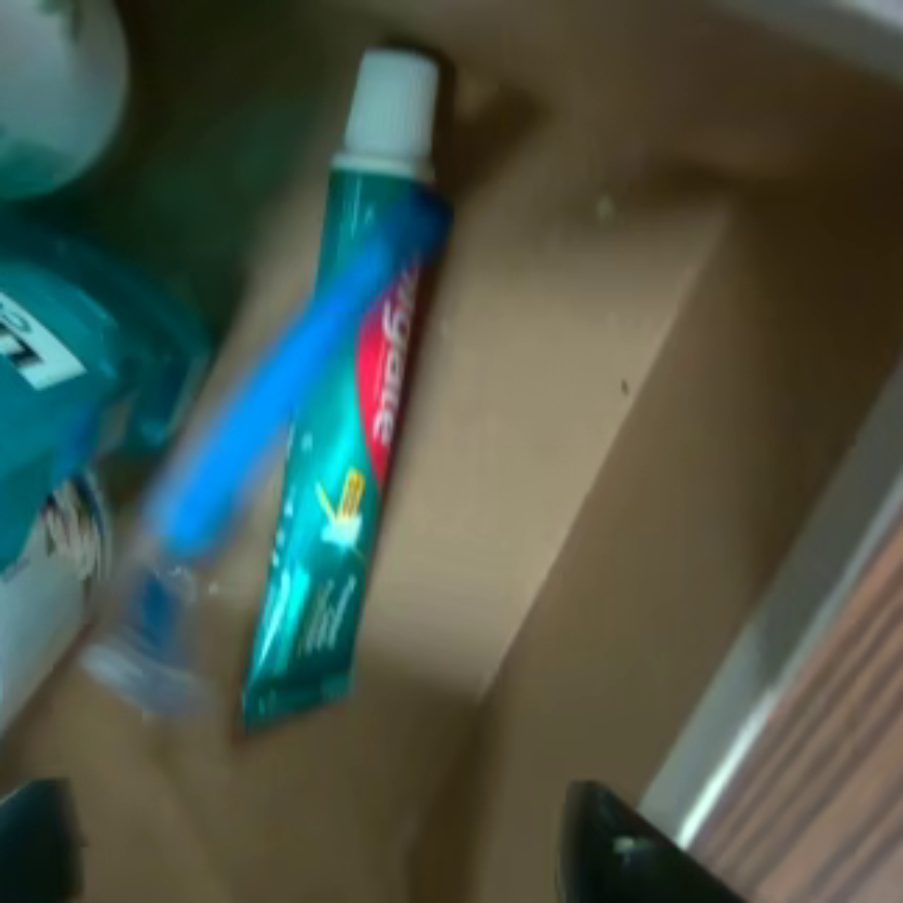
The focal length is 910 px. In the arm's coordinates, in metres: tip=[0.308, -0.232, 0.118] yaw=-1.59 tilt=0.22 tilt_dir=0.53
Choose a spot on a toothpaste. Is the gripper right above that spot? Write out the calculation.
Toothpaste: pixel (349, 419)
Where the gripper would land: (374, 529)
Offset right in the picture ≈ -0.005 m
Offset up in the picture ≈ 0.025 m
Picture right, in the arm's axes = (cos(yaw), sin(yaw)) = (cos(-1.59), sin(-1.59)) = (-0.019, -1.000)
Picture up, in the arm's axes = (-sin(yaw), cos(yaw)) = (1.000, -0.019)
Move = offset right * picture right + offset up * picture up = -0.005 * (-0.019, -1.000) + 0.025 * (1.000, -0.019) = (0.025, 0.005) m
Goal = tip + move = (0.308, -0.232) + (0.025, 0.005) = (0.333, -0.227) m
Length of the move = sqrt(0.025^2 + 0.005^2) = 0.025 m
Lined up (within 0.02 m)? 0.025 >= 0.02, so no
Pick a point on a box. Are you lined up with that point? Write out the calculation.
Box: pixel (720, 486)
Where the gripper would land: (374, 529)
Offset right in the picture ≈ 0.060 m
Offset up in the picture ≈ 0.022 m
Picture right, in the arm's axes = (cos(yaw), sin(yaw)) = (cos(-1.59), sin(-1.59)) = (-0.019, -1.000)
Picture up, in the arm's axes = (-sin(yaw), cos(yaw)) = (1.000, -0.019)
Move = offset right * picture right + offset up * picture up = 0.060 * (-0.019, -1.000) + 0.022 * (1.000, -0.019) = (0.021, -0.060) m
Goal = tip + move = (0.308, -0.232) + (0.021, -0.060) = (0.329, -0.292) m
Length of the move = sqrt(0.021^2 + (-0.060)^2) = 0.064 m
Lined up (within 0.02 m)? 0.064 >= 0.02, so no
